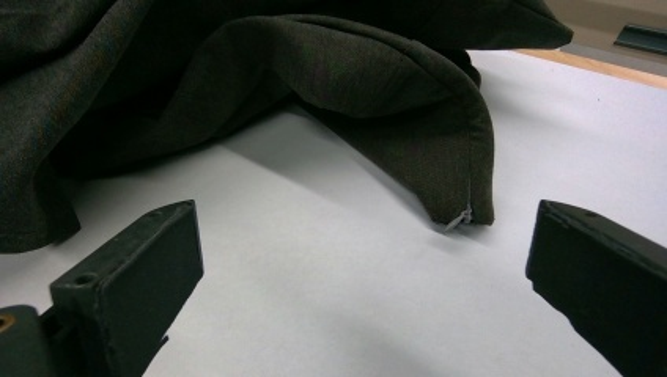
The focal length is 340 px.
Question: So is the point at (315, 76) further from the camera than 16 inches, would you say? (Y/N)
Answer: N

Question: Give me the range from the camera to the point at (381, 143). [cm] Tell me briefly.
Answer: Looking through the camera, the point at (381, 143) is about 21.5 centimetres away.

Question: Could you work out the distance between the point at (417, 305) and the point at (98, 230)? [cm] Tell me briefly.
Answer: Measured in 3D, the distance from the point at (417, 305) to the point at (98, 230) is 16.0 centimetres.

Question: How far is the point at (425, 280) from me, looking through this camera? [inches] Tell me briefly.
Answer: The distance from the camera to the point at (425, 280) is 6.3 inches.

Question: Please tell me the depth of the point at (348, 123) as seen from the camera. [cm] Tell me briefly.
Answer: The depth of the point at (348, 123) is 23.3 centimetres.

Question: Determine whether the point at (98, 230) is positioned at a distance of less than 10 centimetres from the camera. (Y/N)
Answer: N

